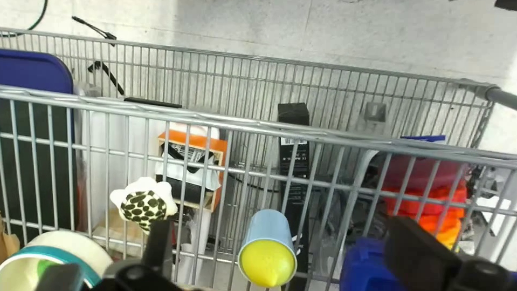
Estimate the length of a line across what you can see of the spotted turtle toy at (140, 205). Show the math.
True size ≈ 5.6 cm
Opposite edges: (121, 217), (171, 188)
Apparent size = √((171 − 121)² + (217 − 188)²) = 58 px
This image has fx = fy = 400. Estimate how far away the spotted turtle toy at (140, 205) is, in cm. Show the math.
Distance from the camera = focal length × true size / apparent size = 400 × 5.6 / 58 = 38.6 cm
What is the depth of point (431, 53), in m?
0.927
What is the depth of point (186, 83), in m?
1.023
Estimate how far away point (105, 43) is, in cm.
103.2
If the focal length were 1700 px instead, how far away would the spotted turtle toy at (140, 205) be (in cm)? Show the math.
Distance from the camera = focal length × true size / apparent size = 1700 × 5.6 / 58 = 164.1 cm
